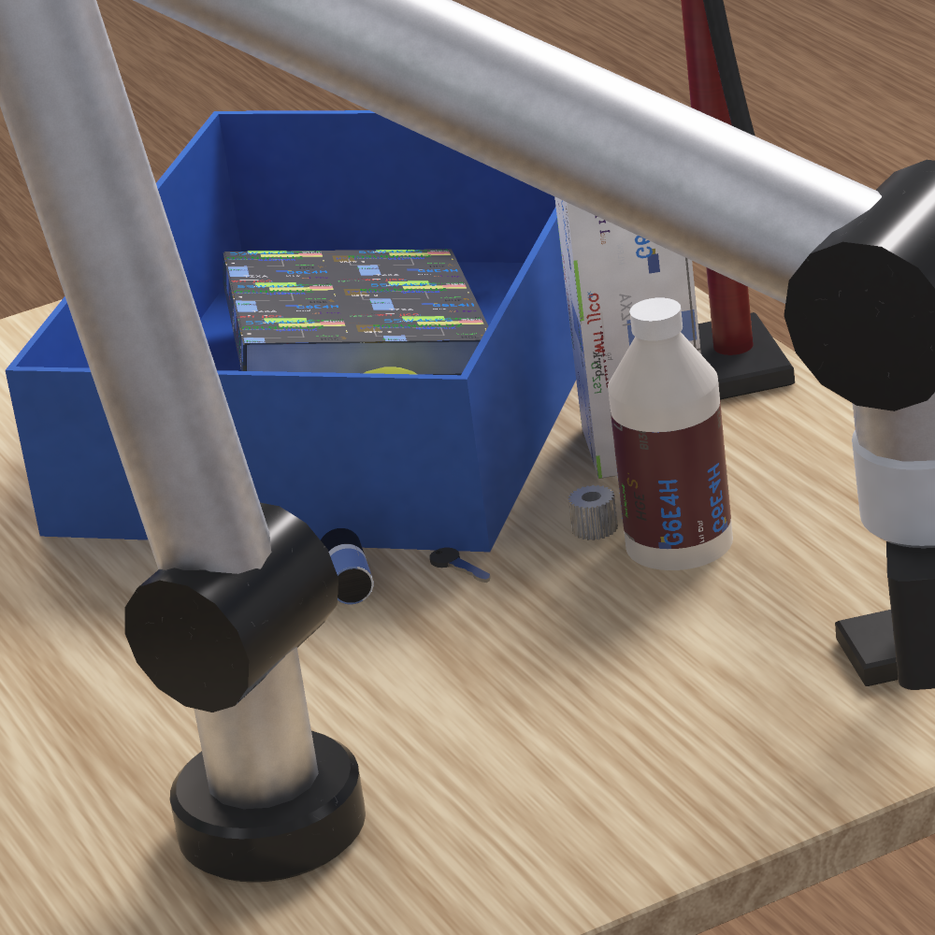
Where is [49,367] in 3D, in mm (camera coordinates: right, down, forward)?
(-260, -62, 2057)

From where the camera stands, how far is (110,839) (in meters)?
1.810

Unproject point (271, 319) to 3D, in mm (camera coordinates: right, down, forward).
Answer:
(-128, -97, 2160)

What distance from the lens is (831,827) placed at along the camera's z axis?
1740 mm

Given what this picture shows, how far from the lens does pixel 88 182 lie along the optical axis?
160.7 centimetres

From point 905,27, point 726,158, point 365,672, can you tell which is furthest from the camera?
point 905,27

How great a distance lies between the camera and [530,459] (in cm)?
211.6

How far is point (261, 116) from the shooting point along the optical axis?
238.0 cm

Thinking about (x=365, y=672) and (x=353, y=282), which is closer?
(x=365, y=672)

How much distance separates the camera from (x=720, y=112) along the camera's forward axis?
6.919ft

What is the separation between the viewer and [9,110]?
1.602 m

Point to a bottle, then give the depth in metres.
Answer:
(668,445), 1.946 metres

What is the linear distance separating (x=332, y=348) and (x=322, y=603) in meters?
0.408

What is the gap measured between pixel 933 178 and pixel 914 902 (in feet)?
5.941

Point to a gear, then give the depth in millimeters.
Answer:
[593,512], 2023 millimeters

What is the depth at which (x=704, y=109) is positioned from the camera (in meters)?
2.108

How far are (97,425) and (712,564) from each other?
394 mm

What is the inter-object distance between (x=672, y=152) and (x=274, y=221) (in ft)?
3.369

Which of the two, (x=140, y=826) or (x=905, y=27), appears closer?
(x=140, y=826)
